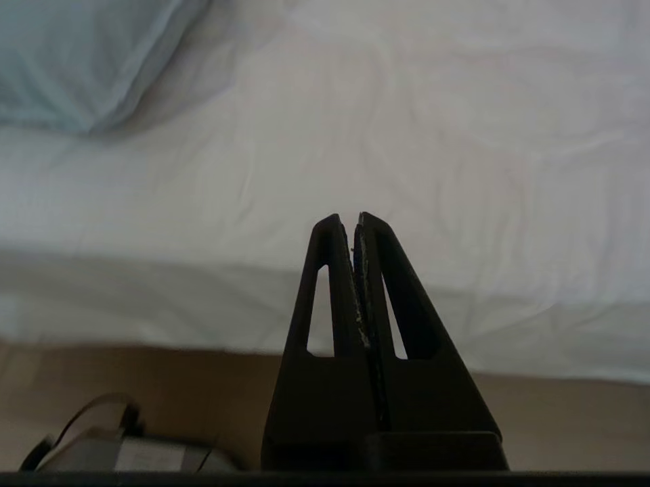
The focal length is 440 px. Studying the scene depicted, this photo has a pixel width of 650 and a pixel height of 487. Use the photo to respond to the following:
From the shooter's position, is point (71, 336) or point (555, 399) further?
point (555, 399)

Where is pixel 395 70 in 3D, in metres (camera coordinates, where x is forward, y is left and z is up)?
(0.507, -0.082, 0.202)

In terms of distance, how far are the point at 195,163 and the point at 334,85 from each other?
18.3 cm

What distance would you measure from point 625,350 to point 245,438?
30.96 inches

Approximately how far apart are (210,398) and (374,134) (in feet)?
2.58

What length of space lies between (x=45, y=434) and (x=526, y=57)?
123.6 cm

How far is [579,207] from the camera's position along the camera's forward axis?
42.6cm

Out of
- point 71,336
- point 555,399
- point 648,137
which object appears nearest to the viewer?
point 648,137

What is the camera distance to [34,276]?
553mm

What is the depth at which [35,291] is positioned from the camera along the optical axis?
0.60m

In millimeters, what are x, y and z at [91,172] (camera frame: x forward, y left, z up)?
(479, 259, 79)

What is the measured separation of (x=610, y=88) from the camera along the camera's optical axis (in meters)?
0.47

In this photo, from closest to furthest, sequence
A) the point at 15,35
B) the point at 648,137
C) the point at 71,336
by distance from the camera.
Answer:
the point at 15,35, the point at 648,137, the point at 71,336

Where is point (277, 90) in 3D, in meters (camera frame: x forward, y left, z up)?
(0.506, 0.056, 0.178)

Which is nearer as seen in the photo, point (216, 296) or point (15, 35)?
point (15, 35)

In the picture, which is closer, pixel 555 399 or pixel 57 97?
pixel 57 97

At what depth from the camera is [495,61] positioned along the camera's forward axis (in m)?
0.50

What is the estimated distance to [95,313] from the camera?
637 millimetres

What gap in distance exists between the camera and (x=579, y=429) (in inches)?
35.86

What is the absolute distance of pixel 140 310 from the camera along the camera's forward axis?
0.59 meters

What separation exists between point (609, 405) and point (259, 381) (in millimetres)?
767

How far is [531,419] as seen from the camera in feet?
3.03

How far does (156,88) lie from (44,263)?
24.8 cm
